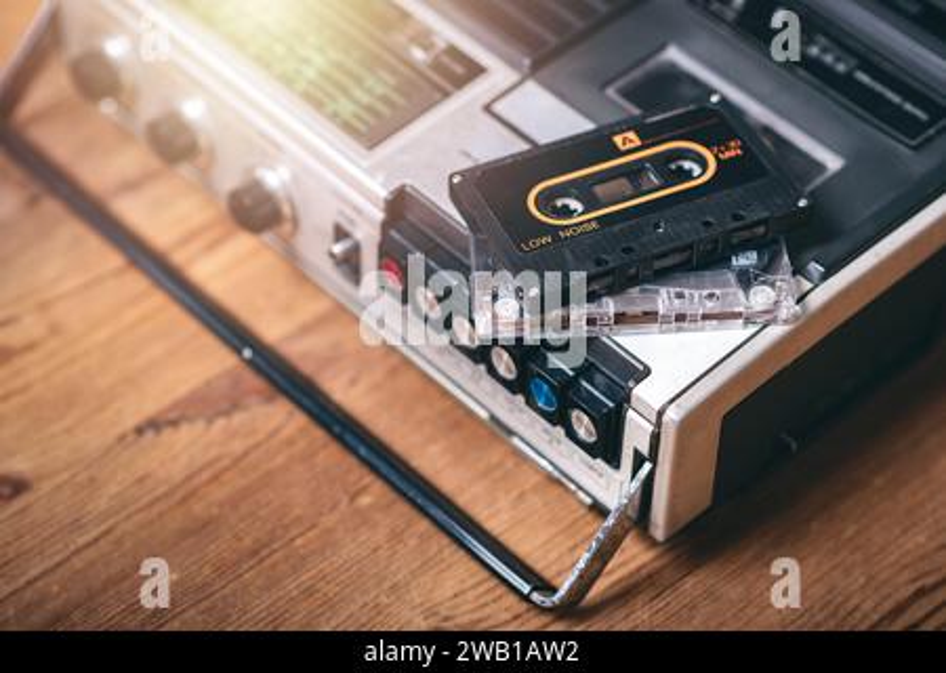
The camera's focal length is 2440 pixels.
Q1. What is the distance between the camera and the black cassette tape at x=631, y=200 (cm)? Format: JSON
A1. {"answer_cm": 72.7}

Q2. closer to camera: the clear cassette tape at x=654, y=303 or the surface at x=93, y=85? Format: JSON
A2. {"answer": "clear cassette tape at x=654, y=303"}

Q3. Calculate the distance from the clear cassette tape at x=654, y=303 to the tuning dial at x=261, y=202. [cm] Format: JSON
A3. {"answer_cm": 14.4}

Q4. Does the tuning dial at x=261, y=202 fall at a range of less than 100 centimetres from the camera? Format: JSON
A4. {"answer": true}

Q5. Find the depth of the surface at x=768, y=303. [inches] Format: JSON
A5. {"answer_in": 27.9}

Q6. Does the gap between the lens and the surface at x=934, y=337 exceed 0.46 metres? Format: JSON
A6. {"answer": true}

